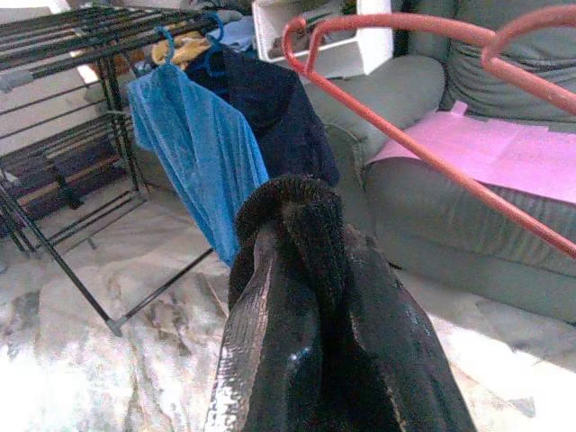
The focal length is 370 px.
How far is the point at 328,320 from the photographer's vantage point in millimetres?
64

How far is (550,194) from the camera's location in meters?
0.728

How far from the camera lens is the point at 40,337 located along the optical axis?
1.245 metres

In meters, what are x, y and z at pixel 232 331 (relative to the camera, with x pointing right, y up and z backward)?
(-0.010, -0.020, -0.061)

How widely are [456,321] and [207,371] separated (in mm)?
710

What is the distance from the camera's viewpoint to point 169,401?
37.58 inches

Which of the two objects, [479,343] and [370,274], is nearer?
[370,274]

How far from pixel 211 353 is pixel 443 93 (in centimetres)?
113.6

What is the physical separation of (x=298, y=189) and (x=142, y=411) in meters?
1.088

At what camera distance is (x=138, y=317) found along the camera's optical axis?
1.233 m

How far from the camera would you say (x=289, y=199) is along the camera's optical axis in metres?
0.079

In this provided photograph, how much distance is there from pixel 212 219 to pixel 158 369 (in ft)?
1.586

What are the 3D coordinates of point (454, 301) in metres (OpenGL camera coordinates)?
(0.484, -0.253, -1.051)

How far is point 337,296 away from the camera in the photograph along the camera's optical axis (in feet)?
0.210

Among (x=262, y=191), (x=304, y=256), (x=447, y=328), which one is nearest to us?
(x=304, y=256)

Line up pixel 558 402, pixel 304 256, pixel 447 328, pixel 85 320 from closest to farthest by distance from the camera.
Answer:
pixel 304 256 < pixel 558 402 < pixel 447 328 < pixel 85 320

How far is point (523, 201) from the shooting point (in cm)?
75.3

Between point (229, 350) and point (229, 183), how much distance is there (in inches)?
33.51

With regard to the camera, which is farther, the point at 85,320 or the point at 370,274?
the point at 85,320

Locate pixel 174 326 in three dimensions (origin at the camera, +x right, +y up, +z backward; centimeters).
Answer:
(-37.5, -36.0, -117.3)

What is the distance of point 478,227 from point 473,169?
134 mm

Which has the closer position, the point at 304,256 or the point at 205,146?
the point at 304,256

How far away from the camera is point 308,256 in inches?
2.54
